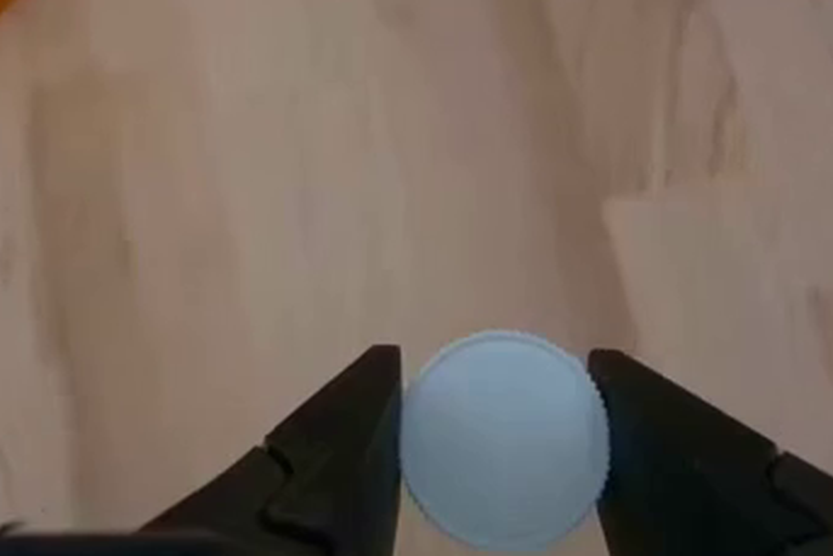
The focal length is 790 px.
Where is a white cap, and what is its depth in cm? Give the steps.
Pixel: (503, 404)
Opposite edges: (505, 333), (505, 549)
Apparent size = 549 - 333 = 216 px
Physical size: about 2.5 cm
Distance from the camera = focal length * physical size / apparent size = 790 * 2.5 / 216 = 9.1 cm
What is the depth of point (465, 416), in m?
0.09
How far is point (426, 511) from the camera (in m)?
0.09
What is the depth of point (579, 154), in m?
0.21
